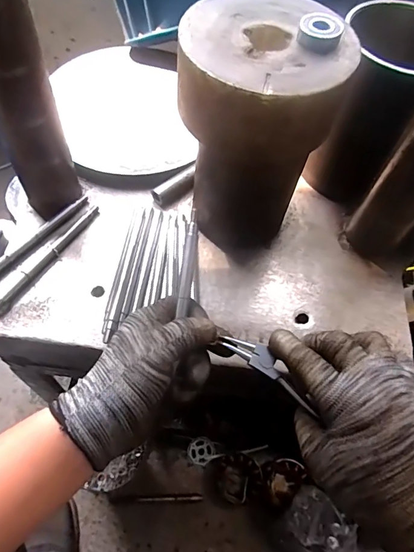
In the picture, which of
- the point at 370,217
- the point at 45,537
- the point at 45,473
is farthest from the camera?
the point at 45,537

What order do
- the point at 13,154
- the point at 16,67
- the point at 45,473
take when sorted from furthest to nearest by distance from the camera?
the point at 13,154 → the point at 16,67 → the point at 45,473

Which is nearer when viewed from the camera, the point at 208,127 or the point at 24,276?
the point at 208,127

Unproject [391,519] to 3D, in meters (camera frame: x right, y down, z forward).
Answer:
(0.119, 0.156, 0.268)

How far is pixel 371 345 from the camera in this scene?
0.321 m

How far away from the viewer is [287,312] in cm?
44.9

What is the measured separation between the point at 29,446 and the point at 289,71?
0.331 meters

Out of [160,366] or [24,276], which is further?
[24,276]

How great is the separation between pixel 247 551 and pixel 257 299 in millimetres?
516

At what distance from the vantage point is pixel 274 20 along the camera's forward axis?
1.127 ft

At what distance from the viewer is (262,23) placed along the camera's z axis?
0.340 meters

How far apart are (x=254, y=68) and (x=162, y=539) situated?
2.434 feet

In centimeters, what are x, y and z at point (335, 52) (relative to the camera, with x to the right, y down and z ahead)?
(10.3, -17.9, 32.4)

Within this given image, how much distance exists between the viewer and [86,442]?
28.9 cm

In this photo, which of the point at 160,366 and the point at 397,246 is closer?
the point at 160,366

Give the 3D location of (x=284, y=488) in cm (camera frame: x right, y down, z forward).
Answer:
(14.3, 39.1, 76.0)

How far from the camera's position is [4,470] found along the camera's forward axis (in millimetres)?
275

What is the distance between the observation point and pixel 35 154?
0.417 m

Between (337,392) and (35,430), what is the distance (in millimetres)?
213

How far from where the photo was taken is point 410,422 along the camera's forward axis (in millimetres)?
284

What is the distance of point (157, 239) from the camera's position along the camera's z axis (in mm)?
471

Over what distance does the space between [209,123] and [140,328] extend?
0.177 m

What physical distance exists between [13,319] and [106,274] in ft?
0.350
